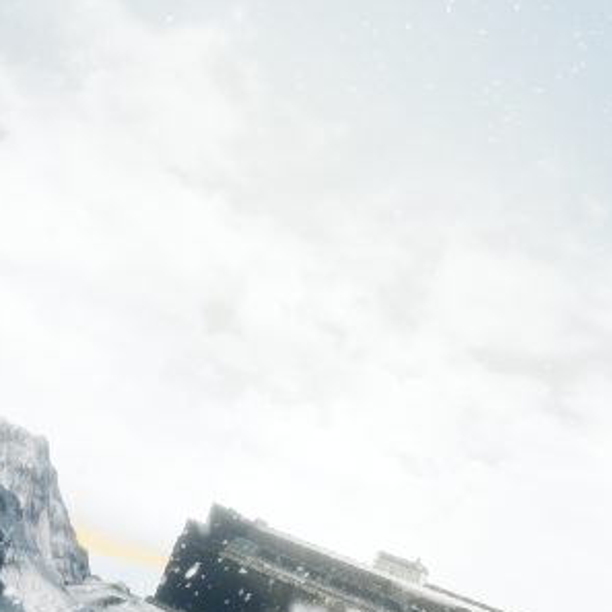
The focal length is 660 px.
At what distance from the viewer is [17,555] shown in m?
25.0

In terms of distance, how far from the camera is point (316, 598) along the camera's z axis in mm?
28771

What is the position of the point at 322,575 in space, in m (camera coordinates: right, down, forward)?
(0.78, 13.99, 35.53)

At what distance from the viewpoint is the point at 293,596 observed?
94.7 feet

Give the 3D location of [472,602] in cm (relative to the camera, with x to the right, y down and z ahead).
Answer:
(787, 1403, 3271)

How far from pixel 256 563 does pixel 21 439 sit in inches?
466

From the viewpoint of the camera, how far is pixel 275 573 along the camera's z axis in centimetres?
2984

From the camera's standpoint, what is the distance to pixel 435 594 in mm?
30087

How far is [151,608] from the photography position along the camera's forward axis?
28691mm

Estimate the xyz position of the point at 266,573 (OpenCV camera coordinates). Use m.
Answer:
(-1.77, 11.60, 29.63)

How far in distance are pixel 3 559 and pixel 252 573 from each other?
1062 centimetres

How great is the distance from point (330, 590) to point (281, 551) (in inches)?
148

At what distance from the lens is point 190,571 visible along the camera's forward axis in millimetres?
30739

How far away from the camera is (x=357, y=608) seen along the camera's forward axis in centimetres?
2816

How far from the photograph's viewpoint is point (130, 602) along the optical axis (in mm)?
26738

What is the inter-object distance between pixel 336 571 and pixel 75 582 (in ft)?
37.2
